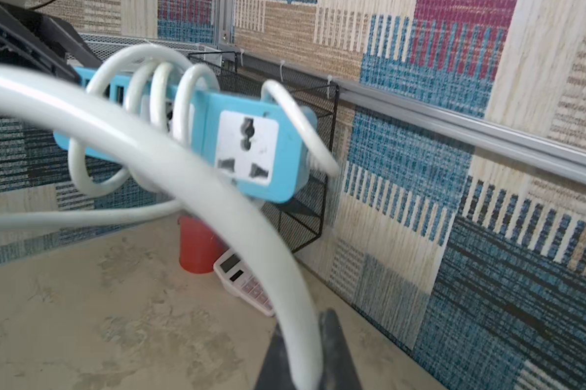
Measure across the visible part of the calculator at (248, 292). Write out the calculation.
Physical span: about 14.1 cm
Opposite edges: (219, 257), (267, 315)
Span in pixels = sqrt((267 - 219)^2 + (315 - 257)^2) = 75 px
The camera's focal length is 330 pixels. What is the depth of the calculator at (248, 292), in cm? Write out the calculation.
Depth = focal length * physical span / span in pixels = 330 * 14.1 / 75 = 62.0 cm
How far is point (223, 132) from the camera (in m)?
0.184
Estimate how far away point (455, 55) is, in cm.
47.2
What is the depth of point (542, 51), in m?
0.400
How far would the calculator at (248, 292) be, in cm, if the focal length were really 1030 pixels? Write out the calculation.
Depth = focal length * physical span / span in pixels = 1030 * 14.1 / 75 = 193.6 cm
